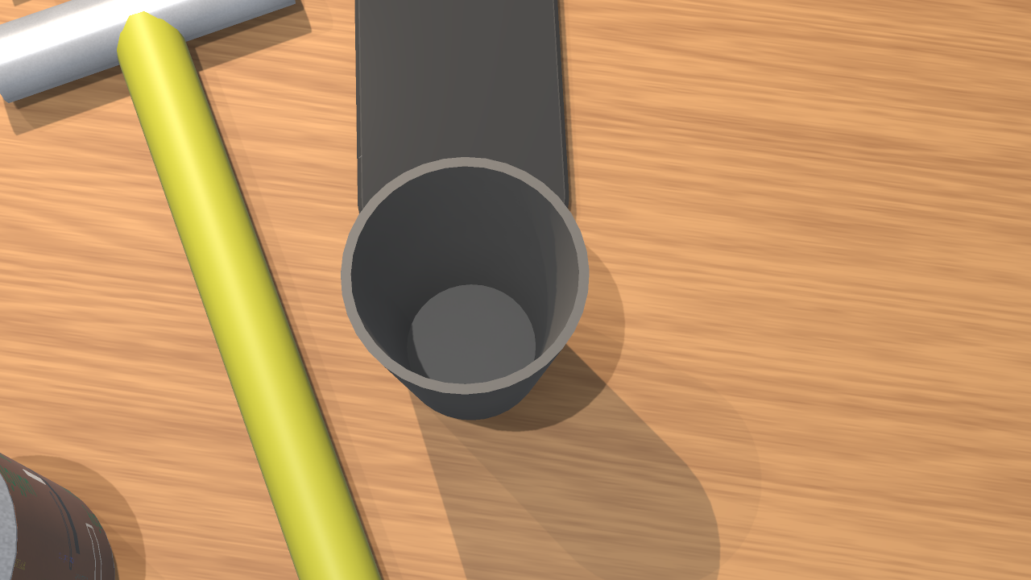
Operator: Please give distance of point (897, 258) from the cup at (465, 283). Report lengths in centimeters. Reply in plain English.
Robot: Best guess: 15.5 centimeters.
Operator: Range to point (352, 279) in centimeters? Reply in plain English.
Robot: It's about 42.6 centimeters away.
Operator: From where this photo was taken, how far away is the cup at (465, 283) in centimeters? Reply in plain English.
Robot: About 51.2 centimeters from the camera.
